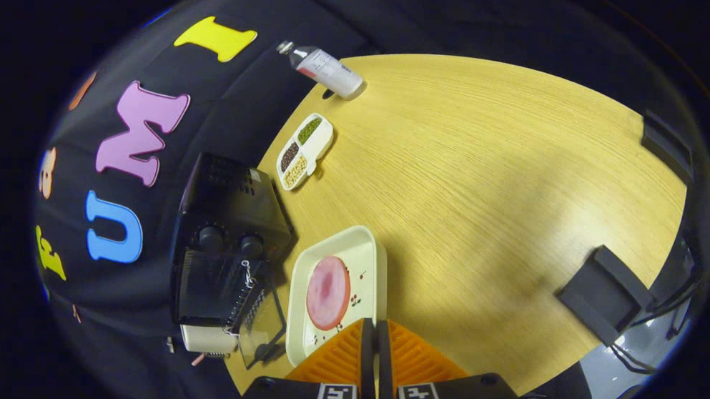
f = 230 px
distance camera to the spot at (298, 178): 0.420 meters
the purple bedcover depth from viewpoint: not in view
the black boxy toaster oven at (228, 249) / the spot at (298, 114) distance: 0.457 meters
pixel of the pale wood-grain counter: (481, 191)
